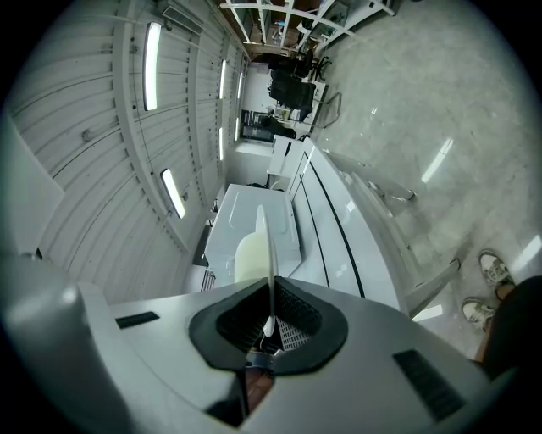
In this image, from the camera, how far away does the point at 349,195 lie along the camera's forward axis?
195mm

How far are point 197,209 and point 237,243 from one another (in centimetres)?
438.8

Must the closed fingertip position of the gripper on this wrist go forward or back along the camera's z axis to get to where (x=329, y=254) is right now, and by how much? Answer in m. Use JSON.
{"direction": "forward", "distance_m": 0.122}

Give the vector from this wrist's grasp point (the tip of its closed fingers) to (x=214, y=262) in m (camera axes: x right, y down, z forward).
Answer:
(-0.143, 0.066, 0.192)

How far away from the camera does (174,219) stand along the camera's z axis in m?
2.645

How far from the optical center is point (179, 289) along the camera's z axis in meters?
2.647

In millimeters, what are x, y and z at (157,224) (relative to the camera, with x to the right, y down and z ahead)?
(-2344, 170, 2048)

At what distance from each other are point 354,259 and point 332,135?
1959mm

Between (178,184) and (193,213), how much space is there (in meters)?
1.240

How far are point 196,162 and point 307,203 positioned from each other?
3.964 meters

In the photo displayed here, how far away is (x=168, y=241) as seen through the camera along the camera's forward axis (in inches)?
96.97

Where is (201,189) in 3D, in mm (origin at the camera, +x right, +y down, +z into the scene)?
(-2391, -867, 3847)

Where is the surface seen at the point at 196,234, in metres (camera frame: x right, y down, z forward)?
(-2.394, 0.575, 3.576)

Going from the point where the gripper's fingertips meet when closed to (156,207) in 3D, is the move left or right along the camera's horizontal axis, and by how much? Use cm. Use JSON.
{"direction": "left", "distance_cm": 218.4}

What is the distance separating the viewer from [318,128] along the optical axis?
6.496 ft

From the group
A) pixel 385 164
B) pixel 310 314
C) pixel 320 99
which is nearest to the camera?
pixel 310 314

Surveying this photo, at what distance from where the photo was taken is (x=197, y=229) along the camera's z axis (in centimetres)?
370.1

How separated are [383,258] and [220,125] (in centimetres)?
515.2

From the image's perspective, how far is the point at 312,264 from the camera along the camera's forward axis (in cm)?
28.0

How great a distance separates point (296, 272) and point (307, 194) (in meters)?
0.235

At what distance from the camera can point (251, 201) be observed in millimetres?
421

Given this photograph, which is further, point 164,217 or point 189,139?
point 189,139

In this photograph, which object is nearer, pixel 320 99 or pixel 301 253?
pixel 301 253

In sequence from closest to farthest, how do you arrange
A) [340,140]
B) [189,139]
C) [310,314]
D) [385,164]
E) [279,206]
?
[310,314], [279,206], [385,164], [340,140], [189,139]

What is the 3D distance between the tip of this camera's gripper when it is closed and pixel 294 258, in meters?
0.215

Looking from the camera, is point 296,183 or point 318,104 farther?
point 318,104

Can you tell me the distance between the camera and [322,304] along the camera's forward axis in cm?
6.1
